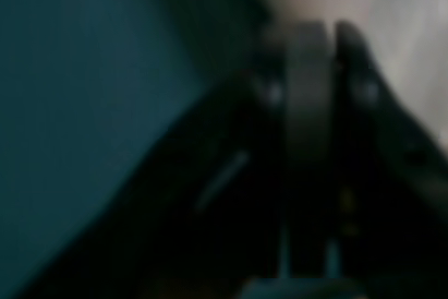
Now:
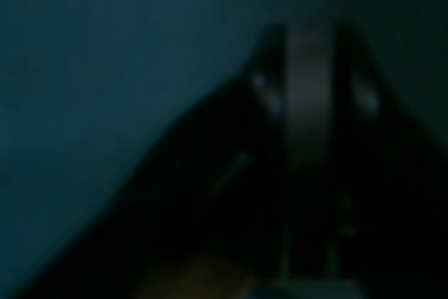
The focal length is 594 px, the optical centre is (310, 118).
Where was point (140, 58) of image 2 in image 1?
out of view
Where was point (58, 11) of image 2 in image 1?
out of view
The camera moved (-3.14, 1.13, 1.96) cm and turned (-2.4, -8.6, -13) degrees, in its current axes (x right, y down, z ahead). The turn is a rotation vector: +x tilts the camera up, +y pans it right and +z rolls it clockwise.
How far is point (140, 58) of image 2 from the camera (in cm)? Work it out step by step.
Same point in image 1: out of view, so can't triangulate
Depth by eye ≈ 20.5 cm
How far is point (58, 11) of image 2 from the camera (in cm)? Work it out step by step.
Same point in image 1: out of view, so can't triangulate
Depth by eye ≈ 21.3 cm
